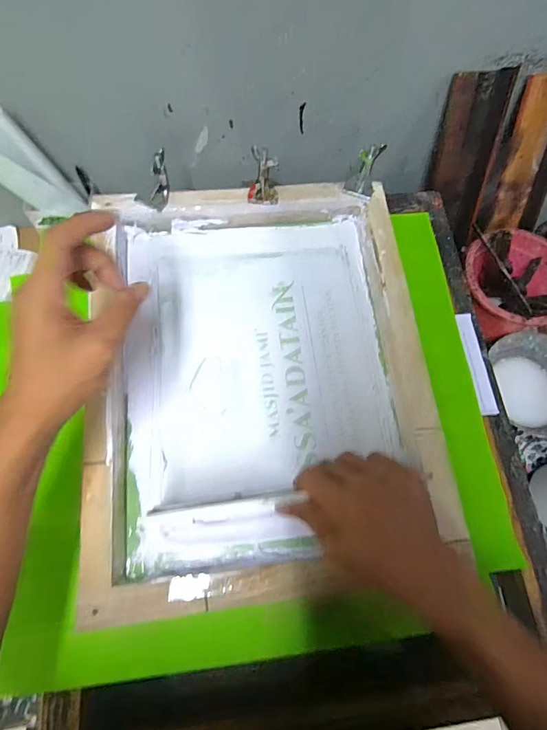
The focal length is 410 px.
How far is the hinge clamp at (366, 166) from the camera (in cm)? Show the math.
Edge pixels: (374, 145), (355, 196)
Real size ≈ 6.7 cm
Size in the image = √((374 − 355)² + (196 − 145)²) = 54 px
Distance = focal length × real size / size in the image = 410 × 6.7 / 54 = 50.9 cm
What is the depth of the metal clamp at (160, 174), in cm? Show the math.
Edge pixels: (163, 147), (158, 210)
Real size ≈ 7.5 cm
Size in the image = √((163 − 158)² + (210 − 147)²) = 63 px
Distance = focal length × real size / size in the image = 410 × 7.5 / 63 = 48.8 cm
